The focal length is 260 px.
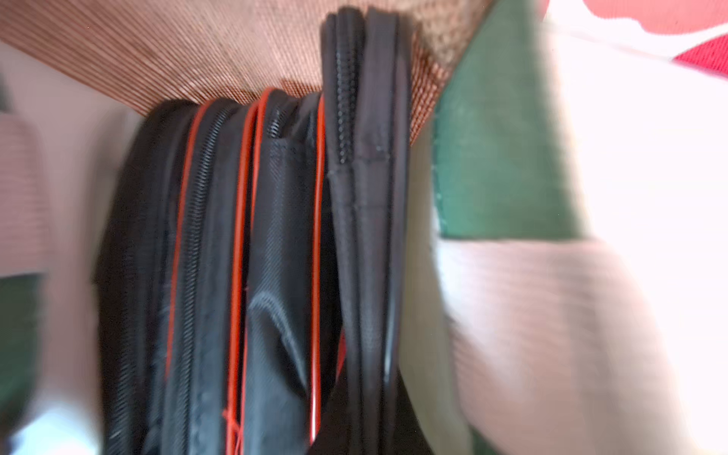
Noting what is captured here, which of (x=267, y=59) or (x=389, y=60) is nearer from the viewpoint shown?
(x=389, y=60)

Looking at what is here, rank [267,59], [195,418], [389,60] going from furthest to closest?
[267,59]
[195,418]
[389,60]

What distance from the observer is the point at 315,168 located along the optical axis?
94mm

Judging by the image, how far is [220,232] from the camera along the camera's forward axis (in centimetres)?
8.9

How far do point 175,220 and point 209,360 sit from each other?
4.9cm

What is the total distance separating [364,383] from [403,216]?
44 millimetres

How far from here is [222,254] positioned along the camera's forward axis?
8.8 cm

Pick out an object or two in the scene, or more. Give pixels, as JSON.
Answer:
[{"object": "plain black zippered case", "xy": [366, 197]}]

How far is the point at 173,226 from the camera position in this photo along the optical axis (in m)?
0.09

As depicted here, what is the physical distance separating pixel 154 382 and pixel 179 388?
0.02 metres

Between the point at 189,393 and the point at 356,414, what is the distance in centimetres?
6.0

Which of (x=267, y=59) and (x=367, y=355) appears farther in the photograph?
(x=267, y=59)

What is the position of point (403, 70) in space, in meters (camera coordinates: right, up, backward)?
(0.010, 0.035, -0.063)

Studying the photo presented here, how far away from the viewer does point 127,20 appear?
0.305ft

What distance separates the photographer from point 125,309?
101mm

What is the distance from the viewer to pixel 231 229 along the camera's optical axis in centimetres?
8.8

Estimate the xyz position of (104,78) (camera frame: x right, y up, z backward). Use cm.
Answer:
(-11.1, 5.7, -10.8)

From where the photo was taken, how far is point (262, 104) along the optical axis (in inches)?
3.64
